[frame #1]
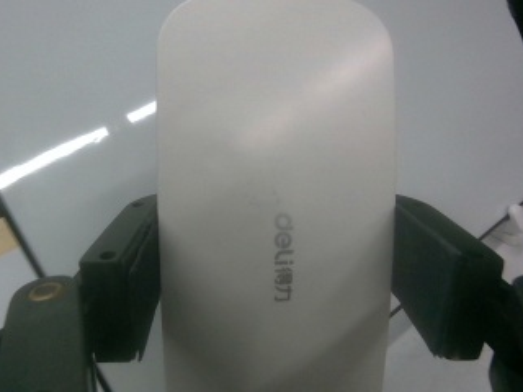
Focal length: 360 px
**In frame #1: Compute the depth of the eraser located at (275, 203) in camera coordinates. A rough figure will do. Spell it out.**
eighty-eight millimetres

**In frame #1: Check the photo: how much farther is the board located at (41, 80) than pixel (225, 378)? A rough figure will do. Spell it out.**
seventy millimetres

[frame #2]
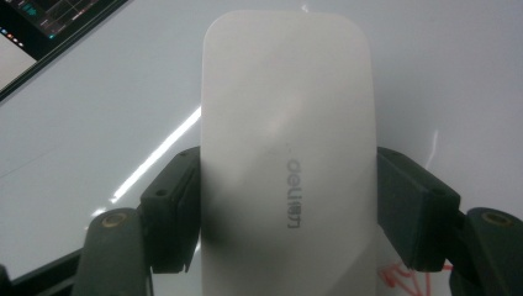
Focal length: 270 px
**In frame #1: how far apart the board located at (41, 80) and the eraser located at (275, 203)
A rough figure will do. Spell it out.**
one hundred forty-three millimetres

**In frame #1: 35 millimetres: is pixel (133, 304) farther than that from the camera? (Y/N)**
Y

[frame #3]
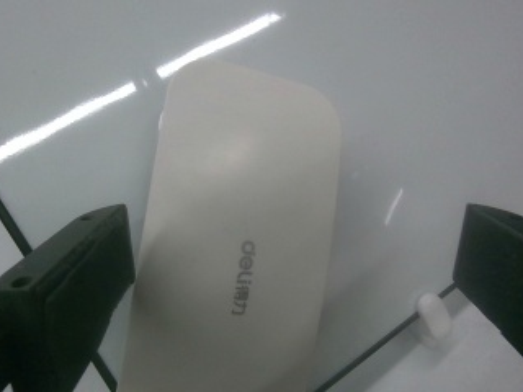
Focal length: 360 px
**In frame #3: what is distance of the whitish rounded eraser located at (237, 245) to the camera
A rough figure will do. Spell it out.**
one hundred fourteen millimetres

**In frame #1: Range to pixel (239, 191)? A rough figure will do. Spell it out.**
eighty-seven millimetres

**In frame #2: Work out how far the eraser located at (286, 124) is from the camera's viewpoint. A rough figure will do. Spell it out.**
ninety-two millimetres

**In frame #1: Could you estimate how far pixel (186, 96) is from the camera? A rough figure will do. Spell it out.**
eighty-six millimetres

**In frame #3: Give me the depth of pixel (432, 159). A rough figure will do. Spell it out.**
one hundred sixty-six millimetres

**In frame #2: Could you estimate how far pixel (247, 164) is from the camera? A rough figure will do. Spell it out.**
ninety millimetres

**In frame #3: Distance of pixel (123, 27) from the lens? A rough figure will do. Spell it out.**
one hundred twenty-four millimetres

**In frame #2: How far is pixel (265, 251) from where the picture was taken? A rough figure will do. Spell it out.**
eighty-nine millimetres

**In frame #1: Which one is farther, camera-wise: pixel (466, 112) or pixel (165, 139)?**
pixel (466, 112)

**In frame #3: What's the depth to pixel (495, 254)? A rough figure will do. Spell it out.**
eighty millimetres

